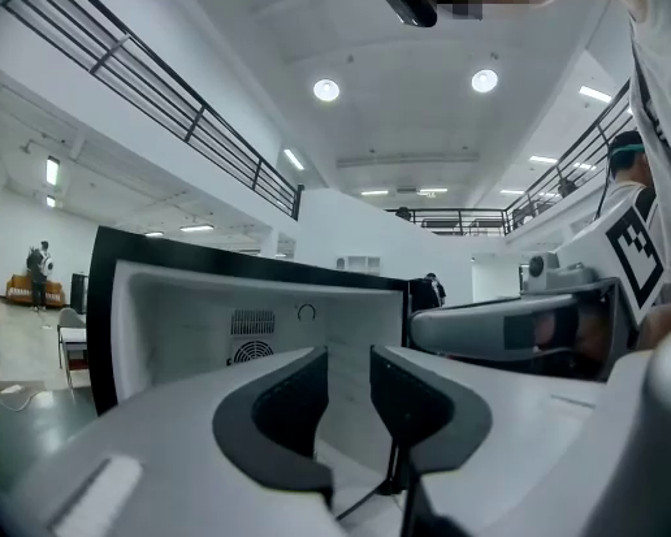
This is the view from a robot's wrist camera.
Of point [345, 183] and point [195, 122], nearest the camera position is point [195, 122].
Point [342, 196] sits 4.7 m from the camera.
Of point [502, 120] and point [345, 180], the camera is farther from point [345, 180].
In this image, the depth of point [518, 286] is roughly 5.4 m.
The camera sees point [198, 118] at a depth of 2.1 m.
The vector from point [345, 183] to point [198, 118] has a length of 6.6 m.
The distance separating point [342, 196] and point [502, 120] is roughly 5.1 m.
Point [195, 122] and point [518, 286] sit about 9.6 m from each other.
